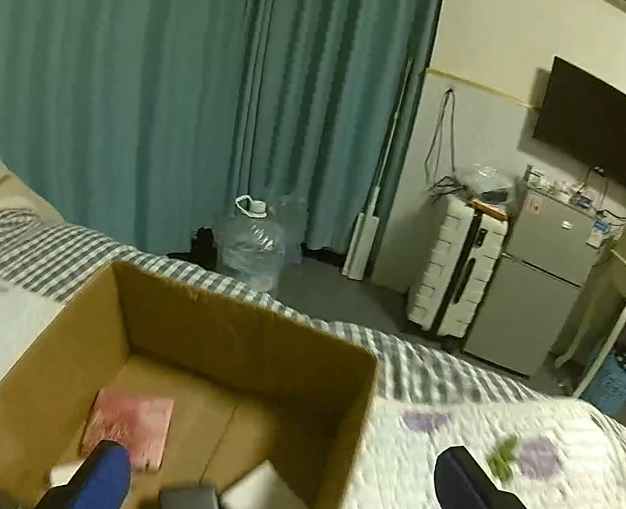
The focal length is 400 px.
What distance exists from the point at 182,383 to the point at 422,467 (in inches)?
8.90

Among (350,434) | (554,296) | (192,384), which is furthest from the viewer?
(554,296)

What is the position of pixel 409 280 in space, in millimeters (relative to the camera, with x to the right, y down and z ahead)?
(515, 130, 2112)

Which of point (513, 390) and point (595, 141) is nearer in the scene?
point (513, 390)

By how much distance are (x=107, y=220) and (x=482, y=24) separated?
189.6 cm

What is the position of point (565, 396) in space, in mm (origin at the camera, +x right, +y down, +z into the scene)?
(1258, 617, 1593)

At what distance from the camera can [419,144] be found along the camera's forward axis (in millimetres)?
1894

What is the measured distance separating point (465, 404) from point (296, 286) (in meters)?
1.677

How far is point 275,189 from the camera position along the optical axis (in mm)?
2239

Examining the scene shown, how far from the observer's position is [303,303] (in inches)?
74.26

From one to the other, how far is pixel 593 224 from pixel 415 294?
86.5cm

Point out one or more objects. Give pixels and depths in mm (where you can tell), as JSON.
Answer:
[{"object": "pink flat packet", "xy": [127, 421], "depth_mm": 280}, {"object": "white block", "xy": [266, 506], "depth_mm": 239}, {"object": "cardboard box", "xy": [335, 436]}, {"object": "flowered quilt", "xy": [571, 498], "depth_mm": 245}]

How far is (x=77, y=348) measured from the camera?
10.17 inches

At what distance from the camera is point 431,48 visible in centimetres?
173.7

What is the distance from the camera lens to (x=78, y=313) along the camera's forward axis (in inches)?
9.99

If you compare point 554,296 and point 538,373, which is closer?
point 554,296

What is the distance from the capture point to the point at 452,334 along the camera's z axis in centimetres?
168.8

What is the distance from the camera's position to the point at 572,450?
28.2 centimetres
